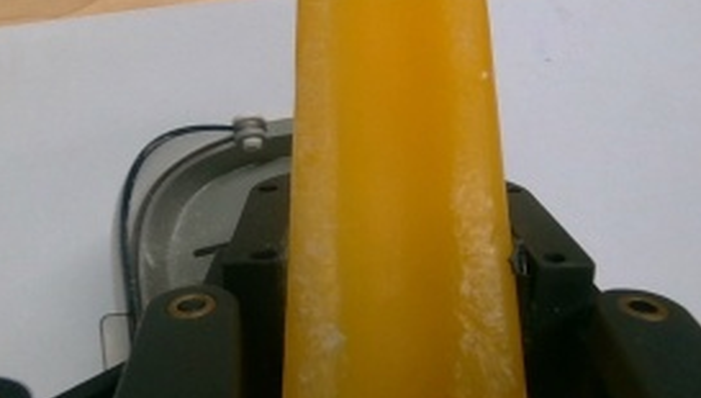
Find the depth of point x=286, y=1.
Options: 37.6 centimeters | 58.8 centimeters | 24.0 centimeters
24.0 centimeters
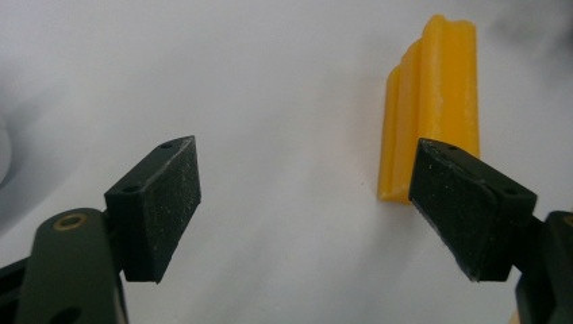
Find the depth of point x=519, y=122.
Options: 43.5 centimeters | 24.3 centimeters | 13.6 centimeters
24.3 centimeters
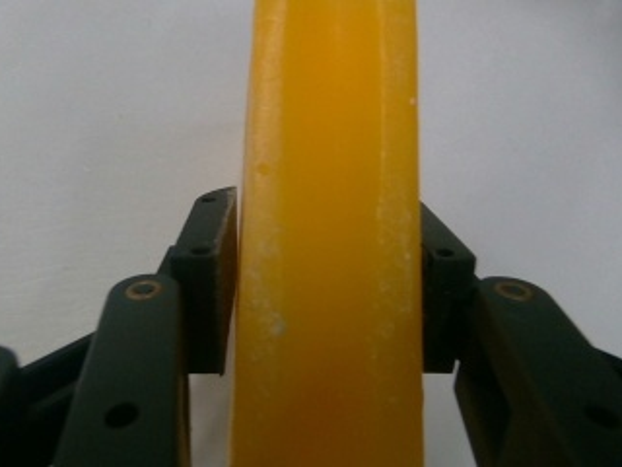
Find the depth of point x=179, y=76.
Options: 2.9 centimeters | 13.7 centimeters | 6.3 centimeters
13.7 centimeters
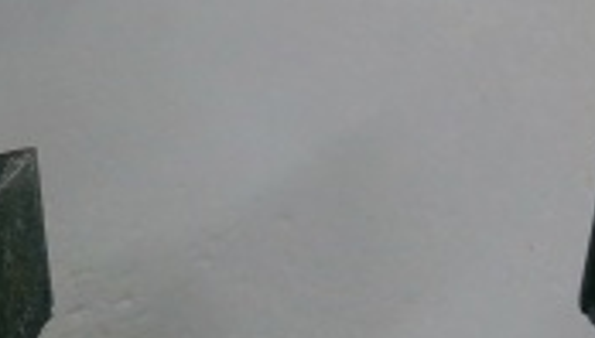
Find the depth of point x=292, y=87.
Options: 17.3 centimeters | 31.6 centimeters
17.3 centimeters
